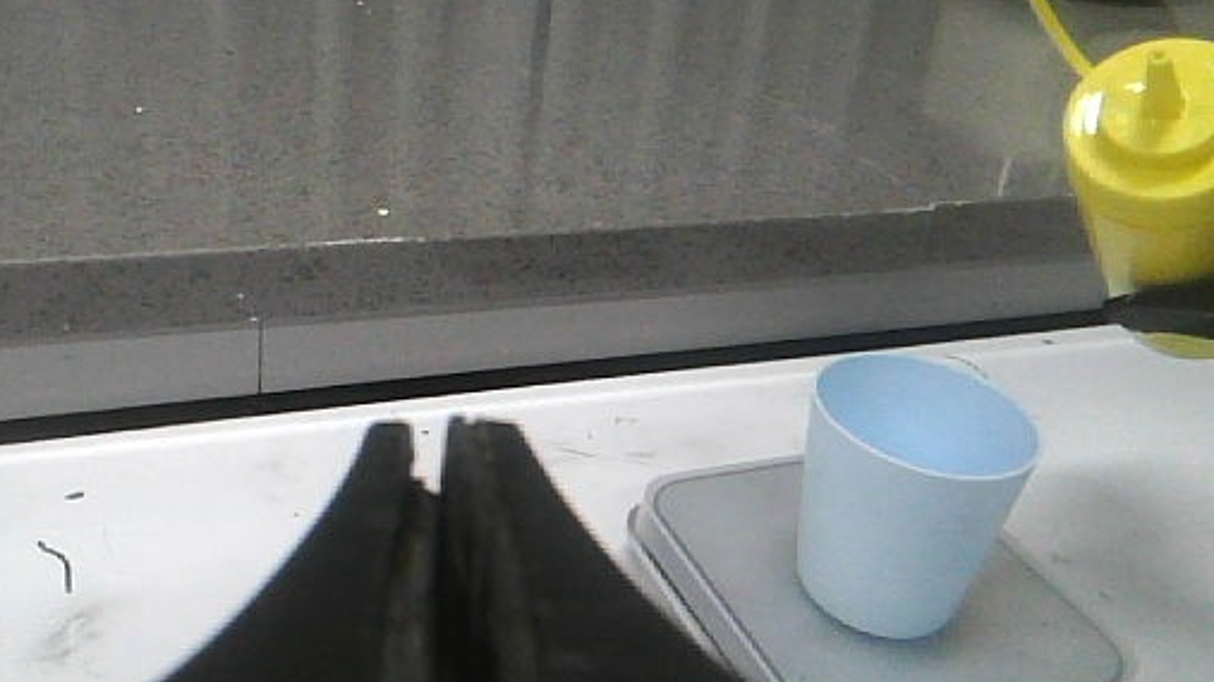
Q: Which side of the frame should the arm head for if it wants to touch the cup: left or right?
A: right
Q: If you read the photo like a line of English text, does the cup come before or after the middle?
A: after
